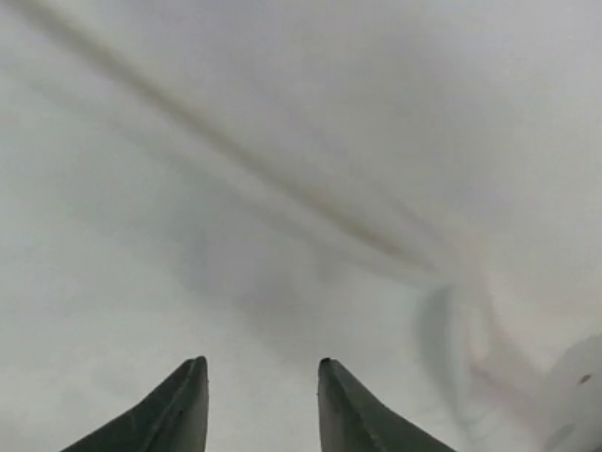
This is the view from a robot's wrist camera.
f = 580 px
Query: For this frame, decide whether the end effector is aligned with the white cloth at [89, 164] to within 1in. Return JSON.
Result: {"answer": false}
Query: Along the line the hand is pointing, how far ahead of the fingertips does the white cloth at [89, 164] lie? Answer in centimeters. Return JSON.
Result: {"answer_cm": 3.3}
